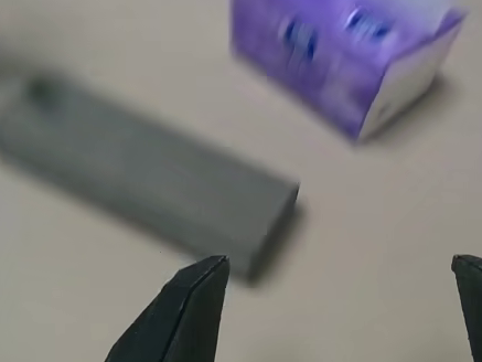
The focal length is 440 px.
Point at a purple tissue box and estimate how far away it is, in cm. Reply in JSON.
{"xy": [360, 55], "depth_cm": 24.1}
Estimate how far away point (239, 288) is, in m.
0.22
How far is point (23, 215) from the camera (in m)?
0.22
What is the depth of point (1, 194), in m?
0.22
